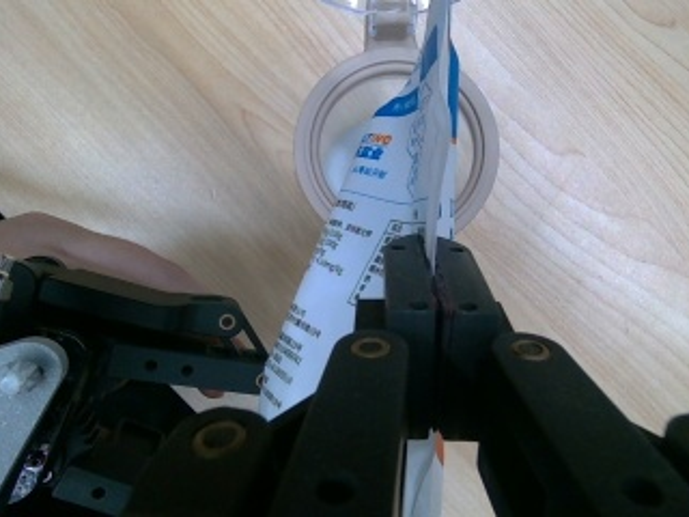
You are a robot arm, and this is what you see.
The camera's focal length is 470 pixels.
Between the pouch at <403, 182> and pixel <240, 132>, the nearer to the camera turns out to be the pouch at <403, 182>.
Along the camera's viewing axis, pixel <511, 319> is 0.267 m out.
The camera sees pixel <149, 123> at a depth of 0.277 m.
Seen from the camera, pixel <569, 240> lies at a depth of 0.265 m.
The camera is separated from pixel <13, 39> by 0.281 m.
Along the camera's viewing axis, pixel <479, 255> is 0.268 m out.
From where the picture was taken, pixel <403, 345> is about 0.073 m away.
